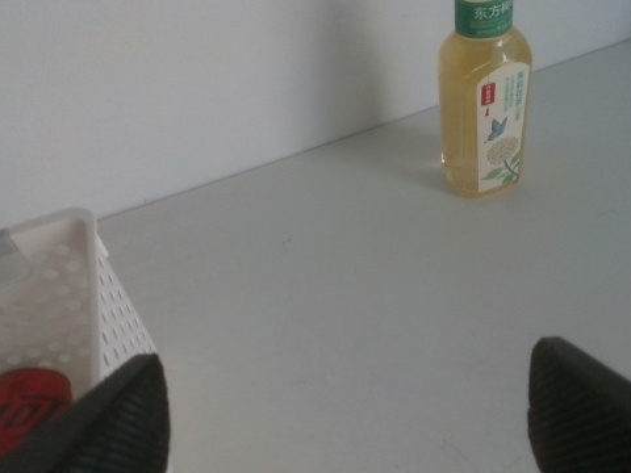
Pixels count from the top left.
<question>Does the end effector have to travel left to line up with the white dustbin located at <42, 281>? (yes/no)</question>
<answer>yes</answer>
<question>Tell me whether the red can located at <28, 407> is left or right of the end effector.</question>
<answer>Should be left.</answer>
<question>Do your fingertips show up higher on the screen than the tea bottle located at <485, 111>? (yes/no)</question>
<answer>No.</answer>
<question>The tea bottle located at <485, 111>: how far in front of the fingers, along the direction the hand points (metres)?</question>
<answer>Around 0.353 m forward.</answer>
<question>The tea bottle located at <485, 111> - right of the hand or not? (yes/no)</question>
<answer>yes</answer>
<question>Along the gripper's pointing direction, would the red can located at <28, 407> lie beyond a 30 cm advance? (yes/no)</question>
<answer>no</answer>
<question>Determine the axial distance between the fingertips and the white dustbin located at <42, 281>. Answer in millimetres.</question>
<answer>269 mm or so.</answer>
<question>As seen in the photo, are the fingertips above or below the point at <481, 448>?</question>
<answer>In the photo, the fingertips are above the point at <481, 448>.</answer>
